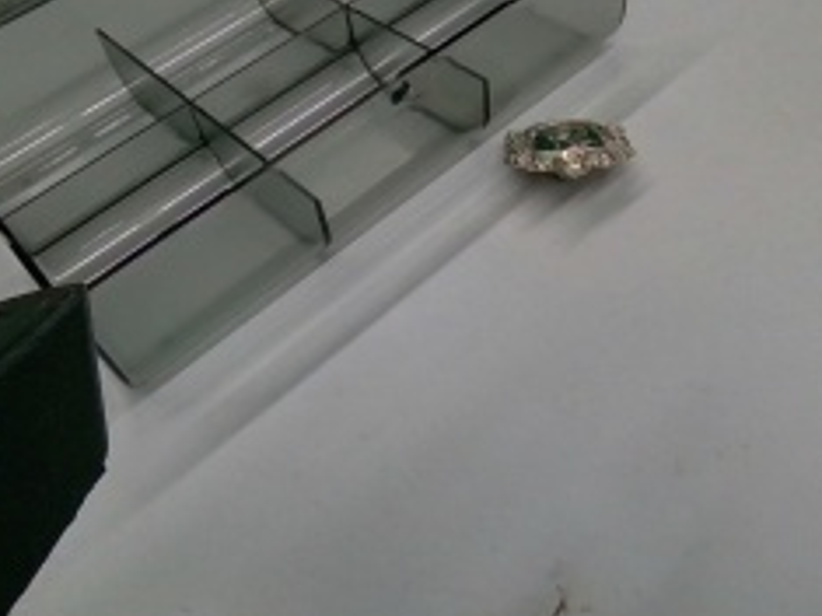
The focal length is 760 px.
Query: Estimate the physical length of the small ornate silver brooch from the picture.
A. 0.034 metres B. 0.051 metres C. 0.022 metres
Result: A
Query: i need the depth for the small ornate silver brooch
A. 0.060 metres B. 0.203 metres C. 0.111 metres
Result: B
